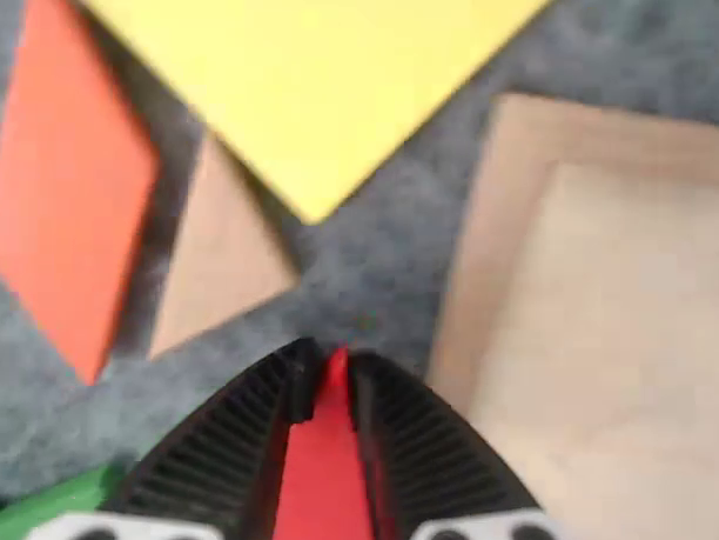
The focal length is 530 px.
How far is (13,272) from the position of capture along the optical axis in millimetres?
104

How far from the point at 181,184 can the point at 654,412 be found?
0.391ft

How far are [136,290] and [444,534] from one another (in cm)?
8.0

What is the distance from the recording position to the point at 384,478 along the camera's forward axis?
3.46 inches

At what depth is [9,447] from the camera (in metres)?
0.132

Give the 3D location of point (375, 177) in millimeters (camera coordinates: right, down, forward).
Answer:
(3, -19, 107)

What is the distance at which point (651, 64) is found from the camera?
0.325 feet

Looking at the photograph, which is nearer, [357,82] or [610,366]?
[357,82]

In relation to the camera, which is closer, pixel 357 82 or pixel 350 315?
pixel 357 82

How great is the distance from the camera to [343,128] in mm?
94

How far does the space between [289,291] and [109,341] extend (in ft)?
0.128

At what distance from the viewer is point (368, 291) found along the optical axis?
0.116 metres

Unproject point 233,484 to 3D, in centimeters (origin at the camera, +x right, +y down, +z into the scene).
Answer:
(-2.0, 3.3, 8.4)

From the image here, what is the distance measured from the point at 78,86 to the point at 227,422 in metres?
0.064

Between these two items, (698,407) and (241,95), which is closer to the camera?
(241,95)

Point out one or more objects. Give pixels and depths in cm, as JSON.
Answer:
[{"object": "wooden tray", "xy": [510, 225], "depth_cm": 10.5}, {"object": "yellow triangle", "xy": [322, 72], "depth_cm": 9.1}, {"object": "orange parallelogram", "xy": [71, 214], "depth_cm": 10.0}]

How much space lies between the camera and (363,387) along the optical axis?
110 millimetres

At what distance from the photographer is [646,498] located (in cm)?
13.7
